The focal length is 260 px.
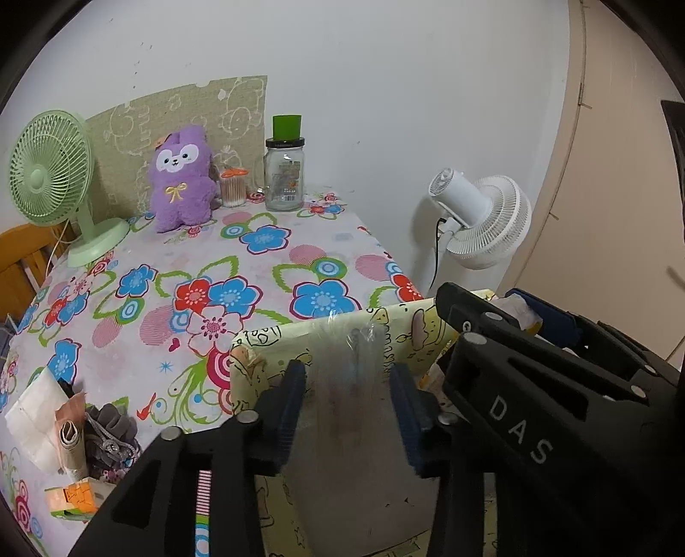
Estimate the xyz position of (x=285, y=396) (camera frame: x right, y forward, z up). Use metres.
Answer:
(-0.022, 0.090, -0.035)

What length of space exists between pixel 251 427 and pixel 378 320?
108mm

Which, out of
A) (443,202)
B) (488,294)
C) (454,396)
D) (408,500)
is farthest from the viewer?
(443,202)

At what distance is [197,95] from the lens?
36.0cm

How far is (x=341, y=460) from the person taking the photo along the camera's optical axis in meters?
0.172

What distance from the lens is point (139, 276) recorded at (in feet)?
1.006

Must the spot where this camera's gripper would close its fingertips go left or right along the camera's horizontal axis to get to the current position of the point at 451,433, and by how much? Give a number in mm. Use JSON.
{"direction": "right", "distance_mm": 32}

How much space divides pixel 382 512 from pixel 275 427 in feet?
0.461

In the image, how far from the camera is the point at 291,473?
0.159m

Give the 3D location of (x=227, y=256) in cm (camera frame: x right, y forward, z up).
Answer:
(-17.4, 35.8, 6.3)

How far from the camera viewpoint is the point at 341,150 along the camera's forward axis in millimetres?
566

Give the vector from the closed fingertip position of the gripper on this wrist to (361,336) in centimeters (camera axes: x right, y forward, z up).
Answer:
(1.1, 3.2, 1.1)

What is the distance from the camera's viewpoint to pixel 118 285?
11.42 inches

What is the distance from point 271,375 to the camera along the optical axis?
6.10 inches

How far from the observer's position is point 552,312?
0.111m

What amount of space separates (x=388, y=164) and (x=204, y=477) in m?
0.725

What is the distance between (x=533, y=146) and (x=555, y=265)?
0.483m

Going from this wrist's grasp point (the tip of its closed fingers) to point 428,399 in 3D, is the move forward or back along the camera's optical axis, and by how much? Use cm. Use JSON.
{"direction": "back", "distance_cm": 4.5}

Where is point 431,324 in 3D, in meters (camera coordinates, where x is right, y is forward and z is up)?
(0.062, 0.182, -0.018)

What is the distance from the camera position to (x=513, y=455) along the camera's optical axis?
1.65 inches

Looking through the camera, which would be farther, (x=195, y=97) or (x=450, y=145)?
(x=450, y=145)

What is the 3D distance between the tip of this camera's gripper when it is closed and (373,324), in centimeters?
4.1

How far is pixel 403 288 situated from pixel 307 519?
283 mm

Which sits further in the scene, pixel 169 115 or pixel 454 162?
pixel 454 162

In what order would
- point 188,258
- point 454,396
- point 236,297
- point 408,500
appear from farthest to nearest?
point 188,258
point 236,297
point 408,500
point 454,396

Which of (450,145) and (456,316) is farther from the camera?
(450,145)

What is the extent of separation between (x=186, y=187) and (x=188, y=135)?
13.1 centimetres
